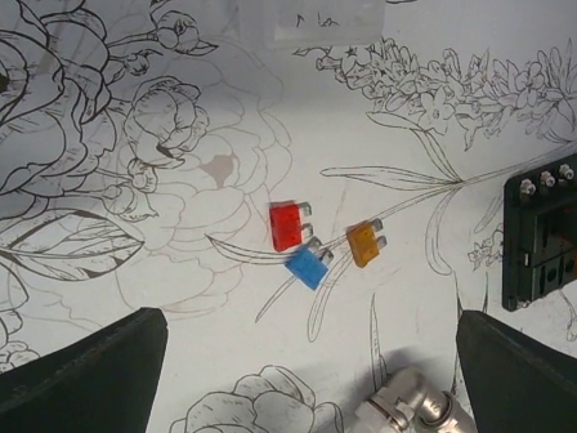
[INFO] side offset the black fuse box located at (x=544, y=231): 13cm to the right.
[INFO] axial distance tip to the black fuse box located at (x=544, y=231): 10cm.
